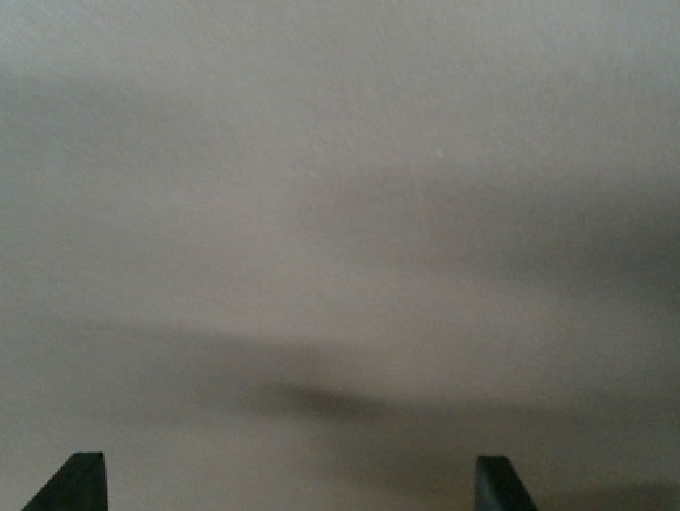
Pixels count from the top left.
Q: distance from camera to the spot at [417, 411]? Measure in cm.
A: 21.7 cm
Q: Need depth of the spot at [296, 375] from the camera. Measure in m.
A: 0.212 m
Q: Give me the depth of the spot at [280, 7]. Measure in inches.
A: 7.2 in
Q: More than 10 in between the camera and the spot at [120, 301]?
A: No
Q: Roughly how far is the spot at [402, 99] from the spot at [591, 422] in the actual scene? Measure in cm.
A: 13.0 cm
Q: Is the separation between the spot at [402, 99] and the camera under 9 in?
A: Yes
